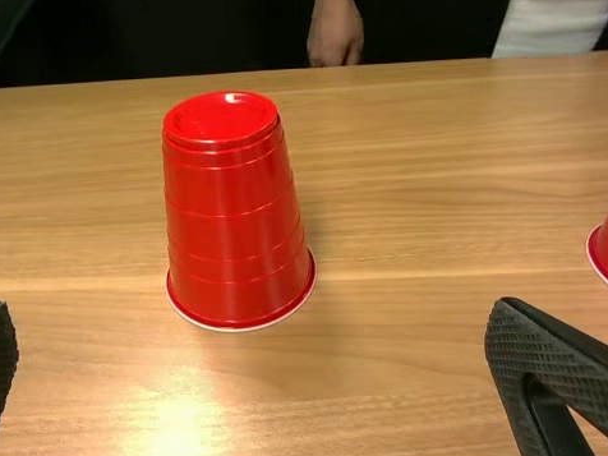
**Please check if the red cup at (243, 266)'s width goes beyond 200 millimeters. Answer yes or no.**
No

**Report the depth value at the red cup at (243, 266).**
About 268 millimeters

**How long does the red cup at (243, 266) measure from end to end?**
About 134 millimeters

